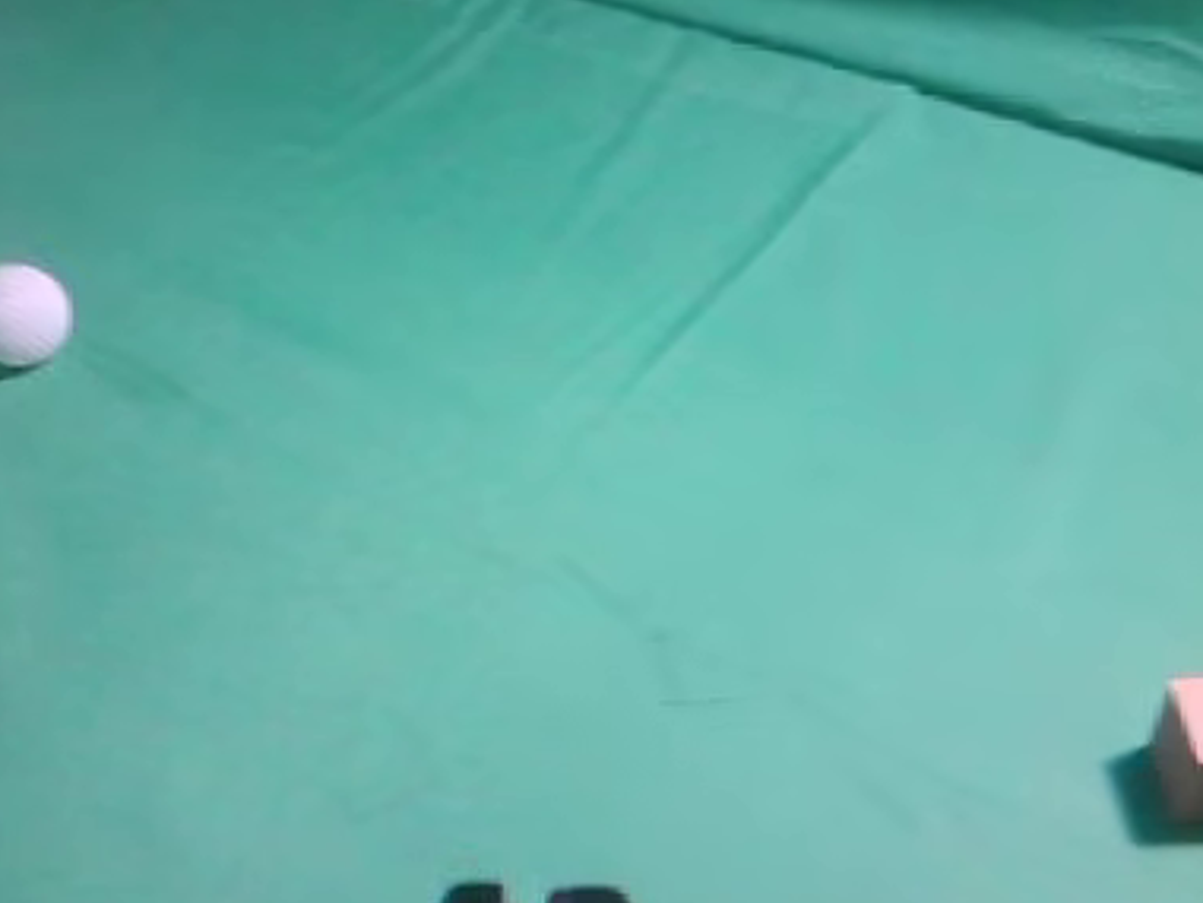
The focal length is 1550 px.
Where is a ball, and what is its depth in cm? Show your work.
Pixel: (17, 305)
Opposite edges: (18, 264), (18, 365)
Apparent size = 365 - 264 = 101 px
Physical size ≈ 4.0 cm
Distance = focal length · physical size / apparent size = 1550 · 4.0 / 101 = 61.4 cm
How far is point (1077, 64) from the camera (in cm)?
72.8
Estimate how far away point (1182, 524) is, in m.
0.55
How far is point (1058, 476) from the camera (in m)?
0.56
